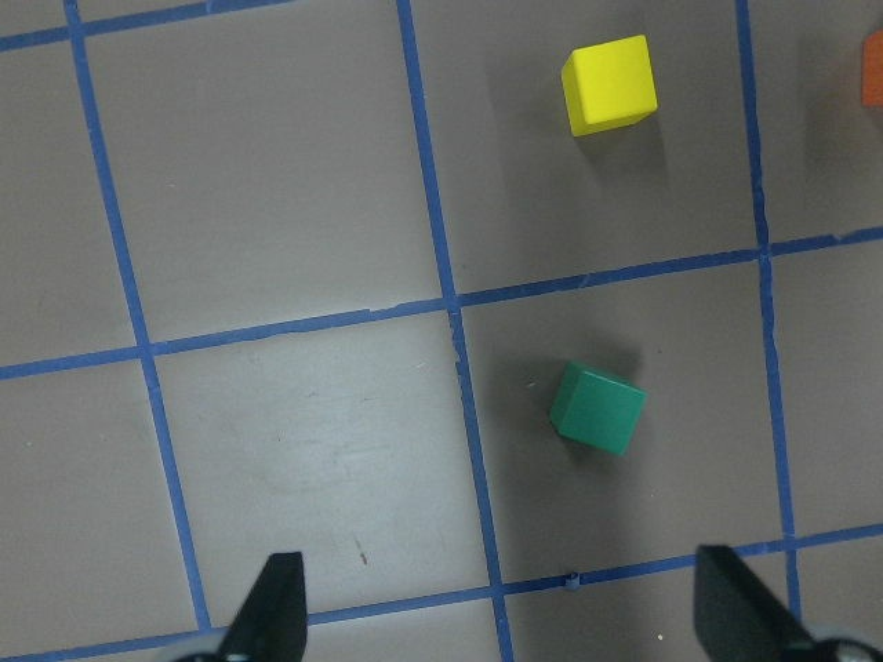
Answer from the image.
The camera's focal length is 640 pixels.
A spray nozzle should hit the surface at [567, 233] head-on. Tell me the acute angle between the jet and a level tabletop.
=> ~90°
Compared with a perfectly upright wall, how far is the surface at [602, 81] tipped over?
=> ~89°
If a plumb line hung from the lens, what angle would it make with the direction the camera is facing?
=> ~7°
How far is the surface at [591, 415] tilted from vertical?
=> ~89°
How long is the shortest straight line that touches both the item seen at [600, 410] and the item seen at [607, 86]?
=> ~0.159 metres
